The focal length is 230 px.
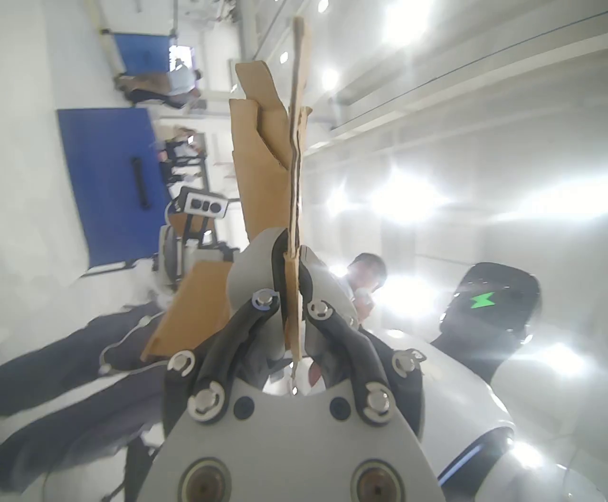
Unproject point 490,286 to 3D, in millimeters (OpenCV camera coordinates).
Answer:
(430, 79, 482)

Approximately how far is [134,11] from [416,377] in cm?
479.2

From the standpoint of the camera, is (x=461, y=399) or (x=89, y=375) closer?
(x=461, y=399)

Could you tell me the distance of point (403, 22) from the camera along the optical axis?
330.1 cm

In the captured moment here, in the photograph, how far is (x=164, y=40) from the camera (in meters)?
3.262

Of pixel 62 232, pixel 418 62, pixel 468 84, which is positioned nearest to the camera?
pixel 62 232

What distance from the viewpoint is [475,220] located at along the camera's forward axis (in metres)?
3.566

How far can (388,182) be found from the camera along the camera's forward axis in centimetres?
470.4

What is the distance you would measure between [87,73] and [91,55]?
1.474 ft

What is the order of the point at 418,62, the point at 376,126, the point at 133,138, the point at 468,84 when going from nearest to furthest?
1. the point at 133,138
2. the point at 468,84
3. the point at 418,62
4. the point at 376,126

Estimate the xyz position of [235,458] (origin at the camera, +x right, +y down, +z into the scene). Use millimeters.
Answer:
(-14, 47, 49)

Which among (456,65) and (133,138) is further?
(456,65)

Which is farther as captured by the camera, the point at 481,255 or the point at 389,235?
the point at 389,235

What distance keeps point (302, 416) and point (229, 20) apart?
7.496 meters

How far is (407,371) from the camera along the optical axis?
71mm

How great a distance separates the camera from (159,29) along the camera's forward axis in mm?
3078

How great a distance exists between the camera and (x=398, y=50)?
145.94 inches

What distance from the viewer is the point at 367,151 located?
16.332 feet

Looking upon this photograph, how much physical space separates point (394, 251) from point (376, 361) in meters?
5.093

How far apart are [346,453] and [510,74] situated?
4.995 metres

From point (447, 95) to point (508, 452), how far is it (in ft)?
16.315

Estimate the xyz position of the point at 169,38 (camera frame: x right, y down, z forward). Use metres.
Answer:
(-1.933, -3.259, 3.251)

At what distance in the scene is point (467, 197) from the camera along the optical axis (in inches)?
142.67
